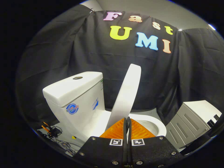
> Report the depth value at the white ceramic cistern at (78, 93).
23.1 centimeters
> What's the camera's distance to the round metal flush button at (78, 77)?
31.9 centimeters
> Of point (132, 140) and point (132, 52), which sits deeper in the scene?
point (132, 52)
